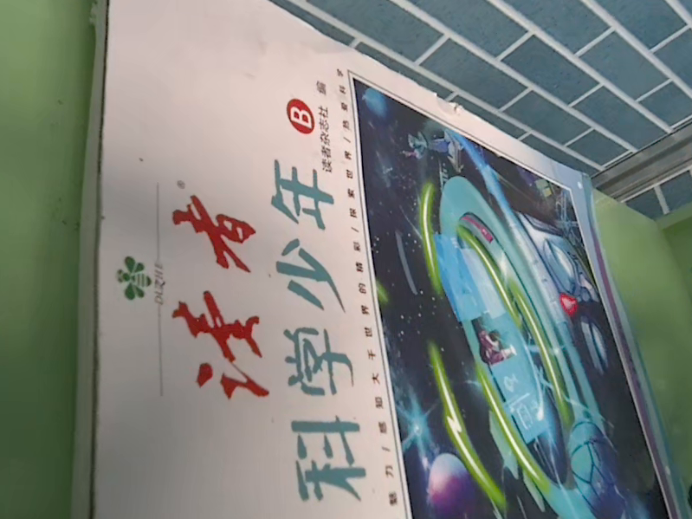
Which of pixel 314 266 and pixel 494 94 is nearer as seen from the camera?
pixel 314 266

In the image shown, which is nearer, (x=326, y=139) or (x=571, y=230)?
(x=326, y=139)

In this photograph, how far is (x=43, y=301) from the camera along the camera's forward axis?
0.393 feet

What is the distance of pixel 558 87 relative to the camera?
570 mm

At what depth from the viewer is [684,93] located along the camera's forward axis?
0.618m

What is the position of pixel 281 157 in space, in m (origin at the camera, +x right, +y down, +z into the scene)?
(-0.020, -0.027, 0.169)

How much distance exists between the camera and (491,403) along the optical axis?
0.195 metres

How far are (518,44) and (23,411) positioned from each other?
48.6cm

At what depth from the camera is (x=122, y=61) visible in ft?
0.464

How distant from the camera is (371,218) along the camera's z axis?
7.36 inches

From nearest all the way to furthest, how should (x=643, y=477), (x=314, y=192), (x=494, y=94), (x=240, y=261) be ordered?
(x=240, y=261)
(x=314, y=192)
(x=643, y=477)
(x=494, y=94)

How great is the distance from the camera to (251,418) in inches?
5.19

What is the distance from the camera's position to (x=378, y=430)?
0.157 metres

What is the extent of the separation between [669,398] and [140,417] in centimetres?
30.5

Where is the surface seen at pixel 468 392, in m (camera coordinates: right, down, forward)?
(0.039, 0.040, 0.189)

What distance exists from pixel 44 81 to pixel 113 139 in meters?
0.026

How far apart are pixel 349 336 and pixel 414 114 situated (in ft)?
0.324

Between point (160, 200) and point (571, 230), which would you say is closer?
point (160, 200)

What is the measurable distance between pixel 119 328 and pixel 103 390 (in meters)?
0.012

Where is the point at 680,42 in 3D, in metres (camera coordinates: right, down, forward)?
(0.303, -0.184, 0.541)

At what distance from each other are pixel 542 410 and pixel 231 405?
129 millimetres

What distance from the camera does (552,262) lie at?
259 millimetres

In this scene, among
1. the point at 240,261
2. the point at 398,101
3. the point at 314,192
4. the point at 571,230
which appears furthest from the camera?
the point at 571,230
